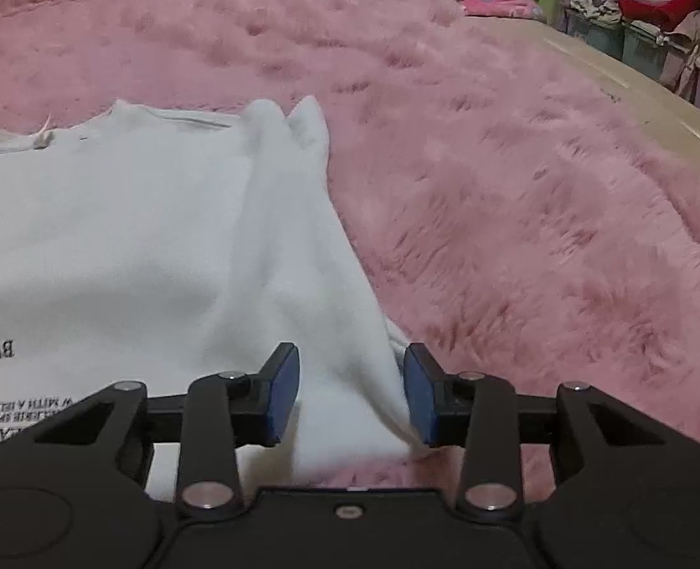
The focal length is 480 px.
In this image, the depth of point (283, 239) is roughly 22 centimetres.
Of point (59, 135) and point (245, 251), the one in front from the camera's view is point (245, 251).
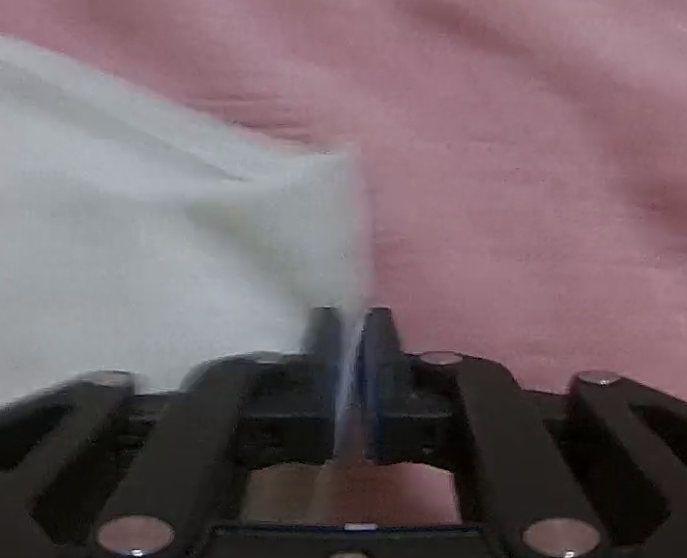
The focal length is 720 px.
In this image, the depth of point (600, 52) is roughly 23 centimetres.
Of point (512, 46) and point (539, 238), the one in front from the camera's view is point (539, 238).
